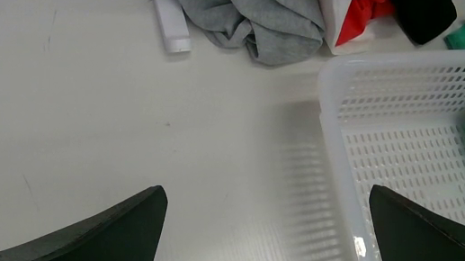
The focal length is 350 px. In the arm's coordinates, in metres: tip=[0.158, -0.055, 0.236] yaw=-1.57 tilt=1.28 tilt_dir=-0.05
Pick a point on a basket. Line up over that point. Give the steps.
Basket: pixel (396, 110)
Spot straight below the gripper: (234, 253)
Error right in the picture ≈ 0.188 m
Error up in the picture ≈ 0.169 m
Picture right, in the arm's axes = (cos(yaw), sin(yaw)) = (cos(-1.57), sin(-1.57)) = (0.001, -1.000)
Picture up, in the arm's axes = (-sin(yaw), cos(yaw)) = (1.000, 0.001)
Move = error right × picture right + error up × picture up = 0.188 × (0.001, -1.000) + 0.169 × (1.000, 0.001) = (0.169, -0.188) m
Goal = tip + move = (0.158, -0.055) + (0.169, -0.188) = (0.327, -0.243) m
Length of the move = √(0.169² + (-0.188)²) = 0.253 m
Lined up already (within 0.02 m)? 0.253 ≥ 0.02, so no
